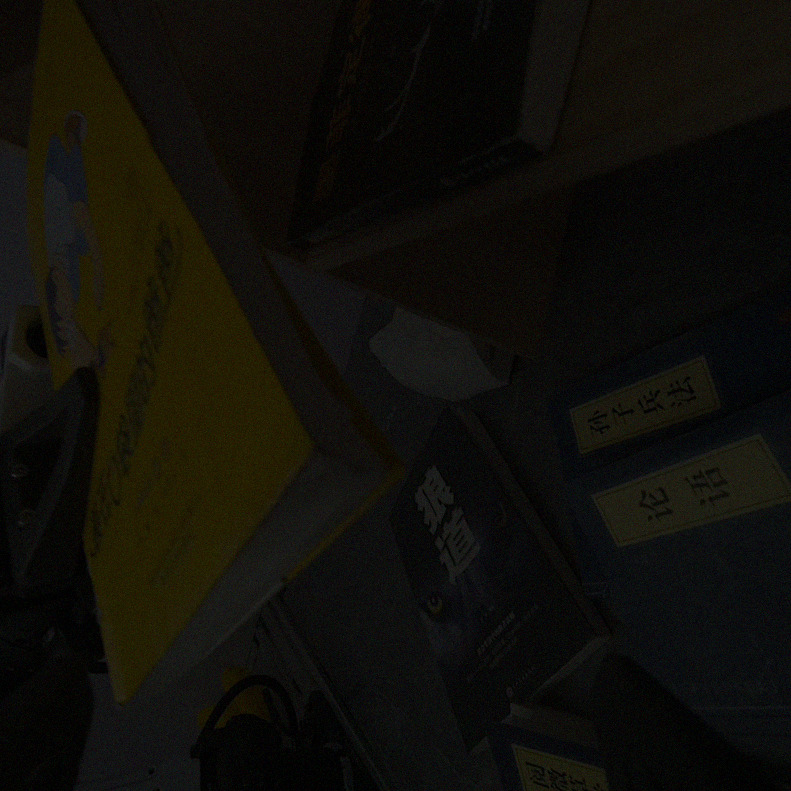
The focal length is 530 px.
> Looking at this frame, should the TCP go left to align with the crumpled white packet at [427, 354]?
Nope.
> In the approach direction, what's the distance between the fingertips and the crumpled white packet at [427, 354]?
38 centimetres.
